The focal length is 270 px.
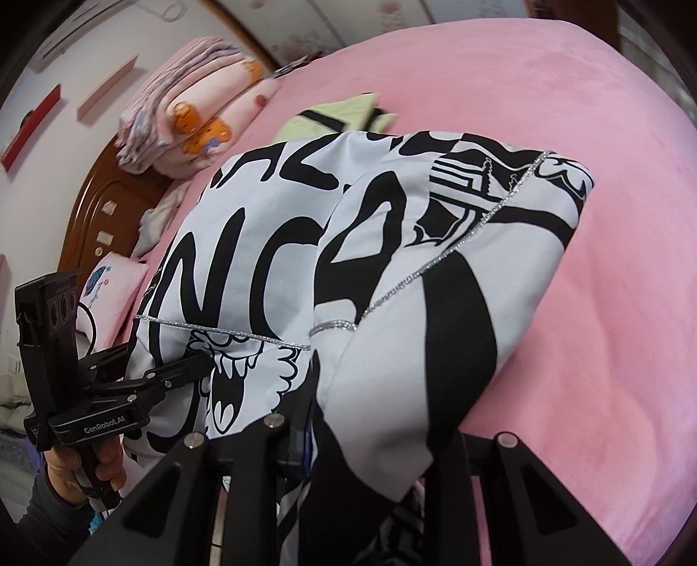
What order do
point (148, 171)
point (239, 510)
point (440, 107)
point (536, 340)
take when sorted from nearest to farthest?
point (239, 510) → point (536, 340) → point (440, 107) → point (148, 171)

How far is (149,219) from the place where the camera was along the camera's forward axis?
2.793 ft

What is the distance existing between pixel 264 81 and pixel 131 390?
1.44 m

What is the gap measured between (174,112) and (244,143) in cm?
32.8

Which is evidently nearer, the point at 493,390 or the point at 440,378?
the point at 440,378

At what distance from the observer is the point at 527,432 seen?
0.15 metres

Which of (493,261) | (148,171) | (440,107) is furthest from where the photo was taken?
(148,171)

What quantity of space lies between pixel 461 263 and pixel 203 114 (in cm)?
115.2

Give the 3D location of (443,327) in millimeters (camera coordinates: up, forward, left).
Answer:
(-10, 60, -23)

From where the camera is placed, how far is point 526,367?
0.577 feet

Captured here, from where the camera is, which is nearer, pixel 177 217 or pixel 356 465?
pixel 356 465

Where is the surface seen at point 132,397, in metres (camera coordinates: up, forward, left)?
(-0.073, 0.121, 0.144)

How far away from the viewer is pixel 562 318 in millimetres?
175

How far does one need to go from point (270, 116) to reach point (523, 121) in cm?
90.2

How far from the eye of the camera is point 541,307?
7.44 inches

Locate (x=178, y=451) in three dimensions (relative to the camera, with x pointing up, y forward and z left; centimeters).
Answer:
(-4.5, 5.0, 4.6)

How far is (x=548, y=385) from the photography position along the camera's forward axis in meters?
0.16

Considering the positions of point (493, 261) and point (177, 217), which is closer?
point (493, 261)

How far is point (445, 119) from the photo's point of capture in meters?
0.38

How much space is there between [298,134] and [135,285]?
0.78 metres

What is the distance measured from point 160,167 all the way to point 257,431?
1.40 metres

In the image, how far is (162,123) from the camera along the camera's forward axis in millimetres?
688

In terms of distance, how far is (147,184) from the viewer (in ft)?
3.36
